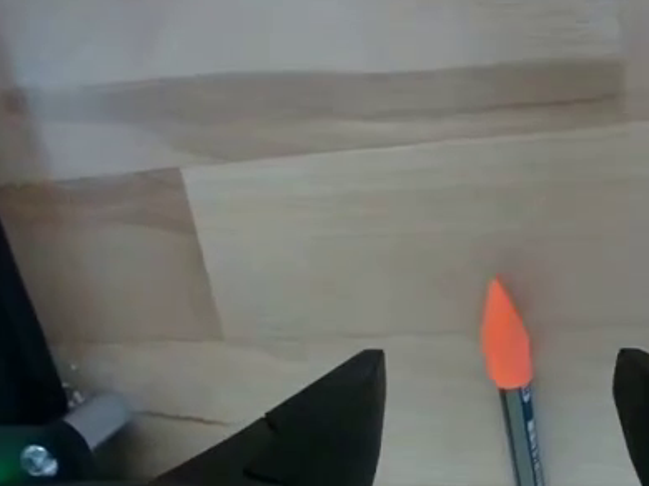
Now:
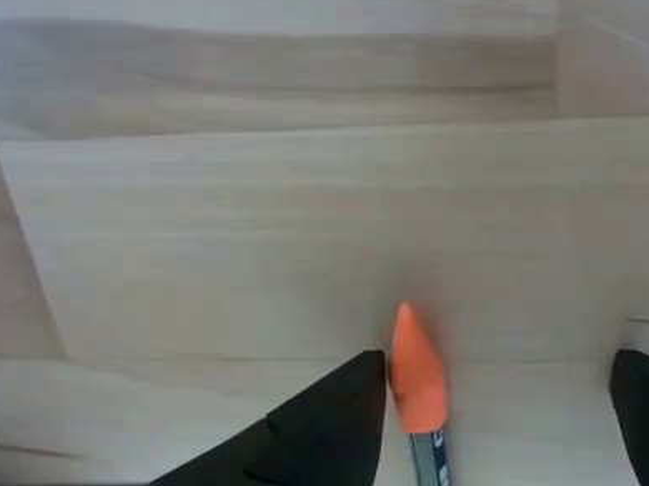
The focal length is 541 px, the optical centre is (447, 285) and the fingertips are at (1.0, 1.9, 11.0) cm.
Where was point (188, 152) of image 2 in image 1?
[329, 167]
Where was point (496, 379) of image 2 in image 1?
[576, 342]
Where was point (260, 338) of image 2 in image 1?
[383, 316]
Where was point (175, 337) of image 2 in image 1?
[313, 317]
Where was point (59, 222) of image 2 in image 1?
[226, 228]
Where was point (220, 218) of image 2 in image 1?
[352, 218]
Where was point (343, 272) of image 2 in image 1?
[450, 257]
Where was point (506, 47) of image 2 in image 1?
[582, 68]
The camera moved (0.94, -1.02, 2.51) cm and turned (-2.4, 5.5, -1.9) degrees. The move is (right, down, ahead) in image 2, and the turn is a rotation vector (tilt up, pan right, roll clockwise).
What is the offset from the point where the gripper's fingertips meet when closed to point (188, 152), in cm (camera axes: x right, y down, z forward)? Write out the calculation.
In image 1: (329, 167)
Lens distortion: small
Without the rotation = (329, 167) rotated by (2.4, -5.5, 1.9) degrees = (276, 135)
Disparity in x = 276 − 188 = 88 px
Pixels from centre = 276 − 447 = -171 px
Depth = (focal length × move right − pixels from centre × move ahead) ÷ disparity = (541 × 0.94 − (-171) × 2.51) ÷ 88 = (508.54 − (-429.21)) ÷ 88 = 937.75 ÷ 88 = 10.7 cm
Right of the camera = (x − centre x) × depth ÷ focal length = (188 − 447) × 10.7 ÷ 541 = -5.1 cm
Down from the camera = (y − centre y) × depth ÷ focal length = (152 − 285) × 10.7 ÷ 541 = -2.6 cm
Offset = (right, down, depth) − fingertips = (-5.1, -2.6, 10.7) − (1.0, 1.9, 11.0) = (-6.1, -4.5, -0.3) cm
Would closing now pinch that exact spot? no
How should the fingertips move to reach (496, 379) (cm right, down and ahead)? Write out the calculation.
In image 1: (576, 342)
Lens distortion: small
Without the rotation = (576, 342) rotated by (2.4, -5.5, 1.9) degrees = (520, 322)
Disparity in y = 322 − 379 = -57 px
Pixels from centre = 322 − 285 = 37 px
Depth = (focal length × move down − pixels from centre × move ahead) ÷ disparity = (541 × (-1.02) − 37 × 2.51) ÷ (-57) = (-551.82 − 92.87) ÷ (-57) = -644.69 ÷ (-57) = 11.3 cm
Right of the camera = (x − centre x) × depth ÷ focal length = (496 − 447) × 11.3 ÷ 541 = 1.0 cm
Down from the camera = (y − centre y) × depth ÷ focal length = (379 − 285) × 11.3 ÷ 541 = 2.0 cm
Offset = (right, down, depth) − fingertips = (1.0, 2.0, 11.3) − (1.0, 1.9, 11.0) = (0.0, 0.1, 0.3) cm
Would closing now pinch that exact spot? yes
